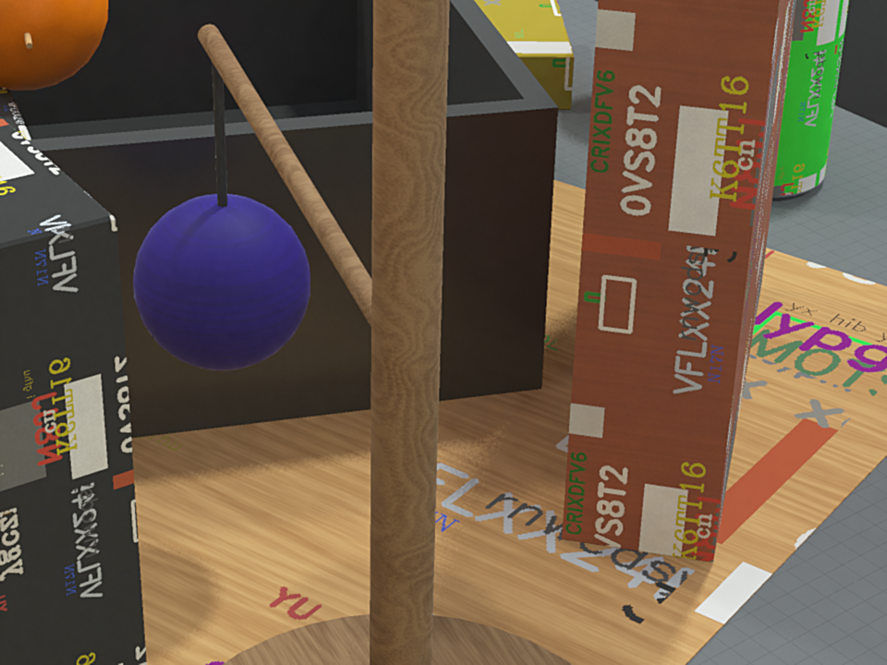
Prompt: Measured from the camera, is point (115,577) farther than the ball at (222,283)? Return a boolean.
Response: false

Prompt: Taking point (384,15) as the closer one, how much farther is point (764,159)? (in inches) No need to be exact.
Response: 8 in, approximately.

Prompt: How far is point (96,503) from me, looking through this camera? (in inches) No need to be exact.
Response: I'd estimate 17 in.

